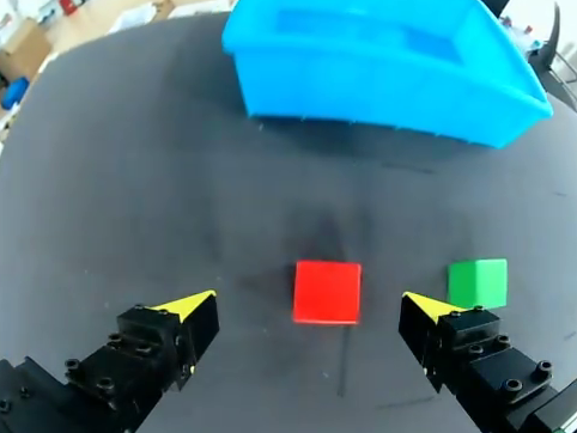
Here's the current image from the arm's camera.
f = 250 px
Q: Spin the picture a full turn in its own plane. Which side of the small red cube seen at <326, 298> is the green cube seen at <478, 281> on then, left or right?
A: Right
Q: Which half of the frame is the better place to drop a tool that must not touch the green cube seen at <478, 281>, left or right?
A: Left
